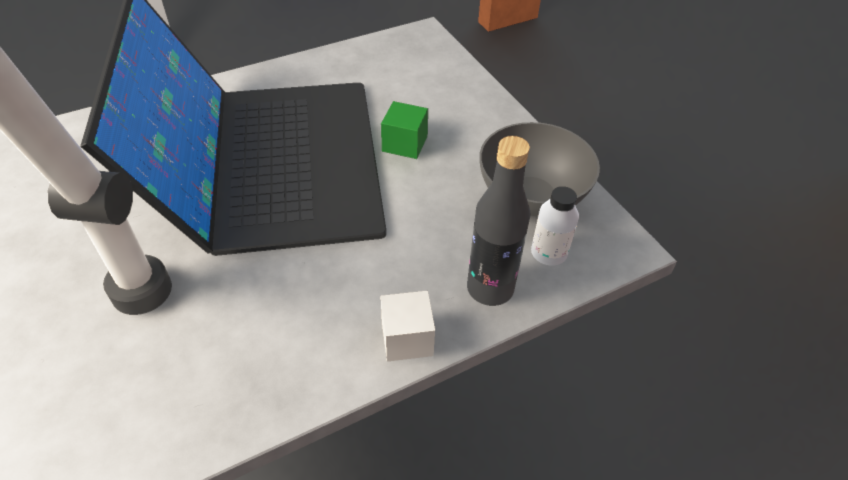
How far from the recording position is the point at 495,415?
1.368m

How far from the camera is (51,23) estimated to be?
232.7 cm

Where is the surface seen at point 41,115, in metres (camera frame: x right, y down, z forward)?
(-0.323, -0.105, 0.540)

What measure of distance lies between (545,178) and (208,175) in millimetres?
475

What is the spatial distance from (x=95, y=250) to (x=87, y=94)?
4.841ft

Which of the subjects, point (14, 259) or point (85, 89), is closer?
point (14, 259)

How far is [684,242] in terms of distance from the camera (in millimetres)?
1700

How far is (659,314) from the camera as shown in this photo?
5.077 ft

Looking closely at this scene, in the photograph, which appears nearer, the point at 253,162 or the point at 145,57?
the point at 145,57

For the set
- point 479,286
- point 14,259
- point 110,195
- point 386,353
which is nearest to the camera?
point 110,195

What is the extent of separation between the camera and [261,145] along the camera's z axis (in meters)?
0.950

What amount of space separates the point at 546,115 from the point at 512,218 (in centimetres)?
144.6

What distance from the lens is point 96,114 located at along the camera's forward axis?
0.700 m

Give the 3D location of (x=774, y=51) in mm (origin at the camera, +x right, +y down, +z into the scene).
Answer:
(1263, -679, 2307)

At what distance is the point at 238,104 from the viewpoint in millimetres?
1013

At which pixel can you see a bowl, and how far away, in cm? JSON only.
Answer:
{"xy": [545, 161], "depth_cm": 93.4}

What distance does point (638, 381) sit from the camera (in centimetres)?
142.8

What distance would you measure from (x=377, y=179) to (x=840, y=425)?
1166mm
